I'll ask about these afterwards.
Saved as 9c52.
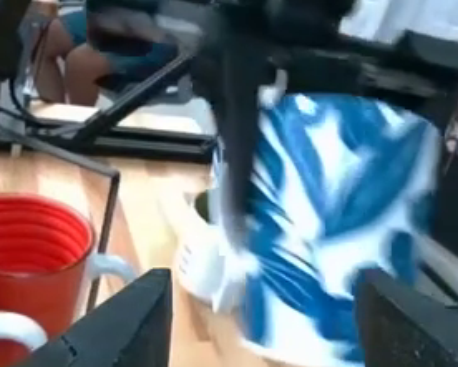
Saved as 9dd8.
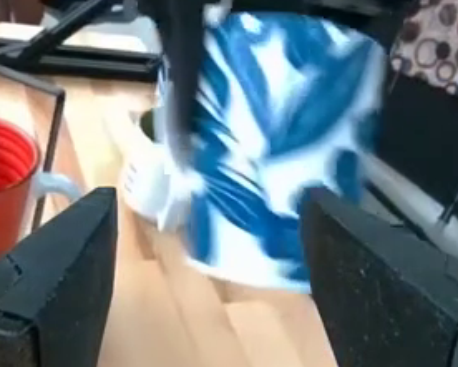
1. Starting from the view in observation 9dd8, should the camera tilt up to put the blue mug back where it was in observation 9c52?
yes
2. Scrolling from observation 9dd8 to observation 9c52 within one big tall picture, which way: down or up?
up
